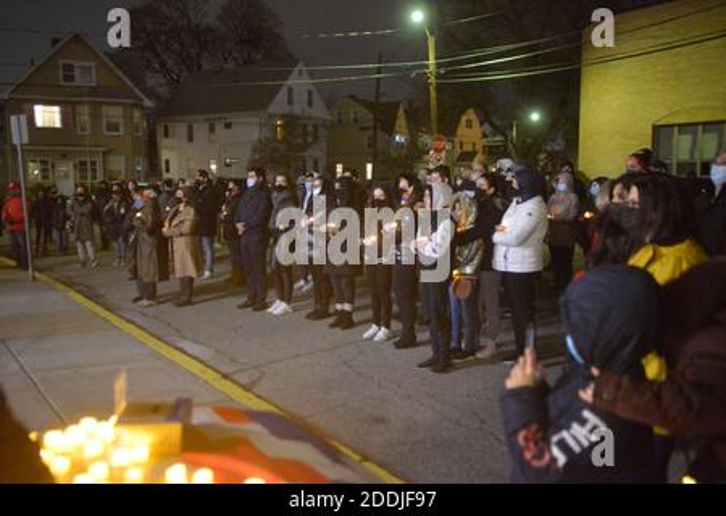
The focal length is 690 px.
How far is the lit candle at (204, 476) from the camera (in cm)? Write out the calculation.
Edges: (191, 476), (214, 476)
Actual size: about 8.1 cm
Size in pixels = 214 - 191 = 23 px
Distance = focal length * actual size / size in pixels = 690 * 8.1 / 23 = 243.0 cm
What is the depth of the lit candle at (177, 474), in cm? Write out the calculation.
Edges: (164, 474), (188, 474)
Actual size: about 8.9 cm
Size in pixels = 188 - 164 = 24 px
Distance = focal length * actual size / size in pixels = 690 * 8.9 / 24 = 255.9 cm
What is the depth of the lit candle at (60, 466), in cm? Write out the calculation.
Edges: (47, 464), (71, 464)
Actual size: about 8.9 cm
Size in pixels = 71 - 47 = 24 px
Distance = focal length * actual size / size in pixels = 690 * 8.9 / 24 = 255.9 cm
